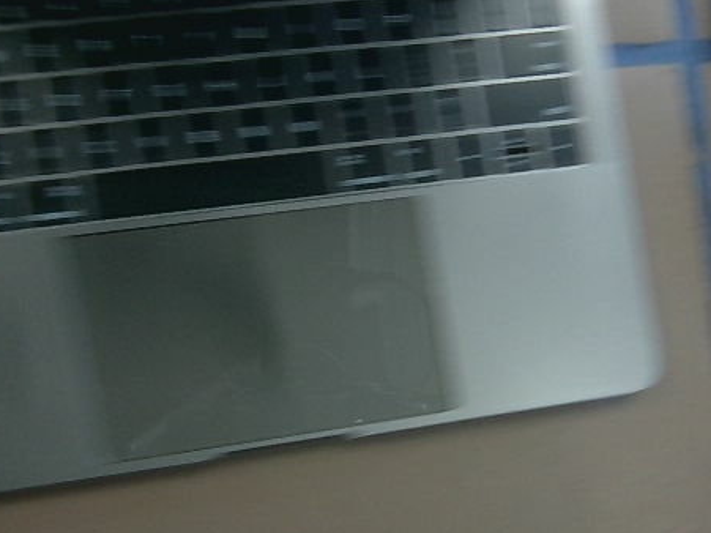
[request] What's the z-distance of the point at (62, 401) from the camera, in cm?
[reply] It's 28.4 centimetres away.
[request] What is the distance between the camera and the point at (678, 483), in cm?
[reply] Somewhere near 31.0 centimetres.
[request] How far does the point at (62, 401) sit from the point at (625, 98), in cm?
[reply] Roughly 26.1 centimetres.
[request] What's the depth of the point at (625, 98) in this frame, in cm?
[reply] 31.4 centimetres from the camera.
[request] So is the point at (134, 287) further from the camera than 40 centimetres, would you say? (Y/N)
[reply] N.
